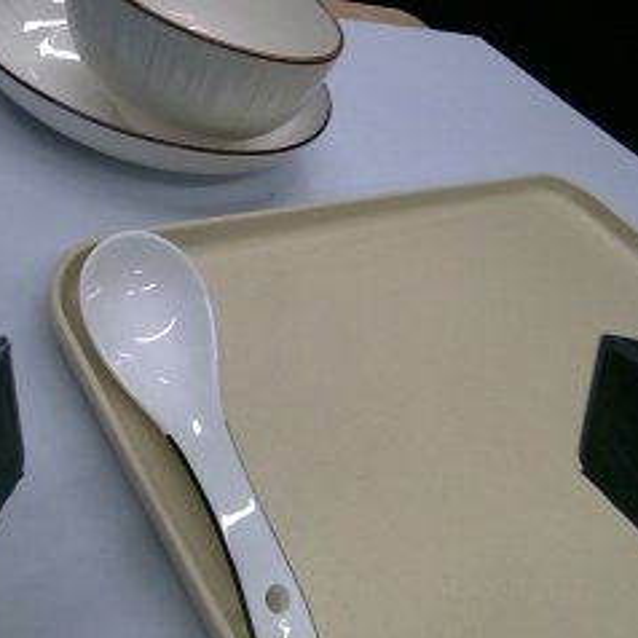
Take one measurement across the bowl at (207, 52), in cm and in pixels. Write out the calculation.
Physical span ~ 9.0 cm
Edges: (92, 69), (328, 69)
Span in pixels = 328 - 92 = 236 px
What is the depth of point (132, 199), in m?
0.240
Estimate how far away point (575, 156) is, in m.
0.476
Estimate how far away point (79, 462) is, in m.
0.154
